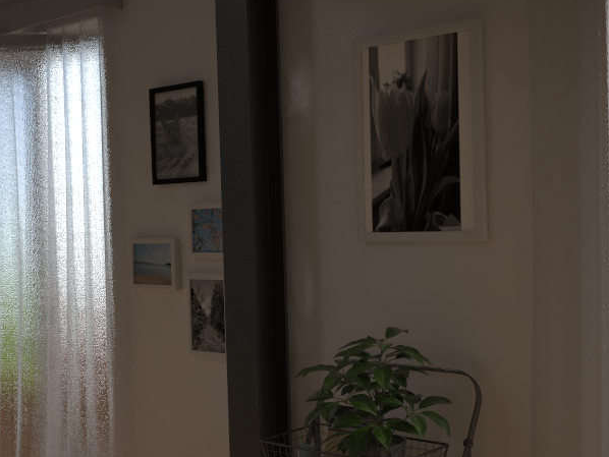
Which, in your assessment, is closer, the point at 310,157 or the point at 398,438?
the point at 398,438

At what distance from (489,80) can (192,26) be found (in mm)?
1164

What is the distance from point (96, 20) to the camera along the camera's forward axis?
336 cm

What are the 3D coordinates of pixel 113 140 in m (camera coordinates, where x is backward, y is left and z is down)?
(-3.31, 0.69, -0.32)

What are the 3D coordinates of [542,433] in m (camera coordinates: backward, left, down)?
(-2.16, -0.58, 0.50)

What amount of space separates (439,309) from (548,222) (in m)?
0.43

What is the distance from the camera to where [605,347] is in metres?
2.08

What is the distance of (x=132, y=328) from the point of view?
3.32 metres

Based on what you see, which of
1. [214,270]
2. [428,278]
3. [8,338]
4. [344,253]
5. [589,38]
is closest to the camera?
[589,38]

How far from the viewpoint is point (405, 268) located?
98.5 inches

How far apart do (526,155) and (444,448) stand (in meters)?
0.82

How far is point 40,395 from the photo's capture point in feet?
11.7

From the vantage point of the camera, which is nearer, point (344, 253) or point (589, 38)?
point (589, 38)

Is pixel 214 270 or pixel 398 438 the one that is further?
pixel 214 270

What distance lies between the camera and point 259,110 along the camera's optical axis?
9.03ft

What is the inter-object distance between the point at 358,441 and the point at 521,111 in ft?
2.99

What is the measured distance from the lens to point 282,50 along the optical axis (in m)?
2.79

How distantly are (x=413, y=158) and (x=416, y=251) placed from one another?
0.84 feet

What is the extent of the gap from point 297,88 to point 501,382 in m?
1.07

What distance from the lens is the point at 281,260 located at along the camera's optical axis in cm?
275

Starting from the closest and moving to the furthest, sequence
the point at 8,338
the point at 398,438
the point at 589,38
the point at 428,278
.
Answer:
1. the point at 589,38
2. the point at 398,438
3. the point at 428,278
4. the point at 8,338

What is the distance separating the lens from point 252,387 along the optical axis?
267 centimetres

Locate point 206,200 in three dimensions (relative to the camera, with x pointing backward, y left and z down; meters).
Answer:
(-3.03, 0.33, -0.09)
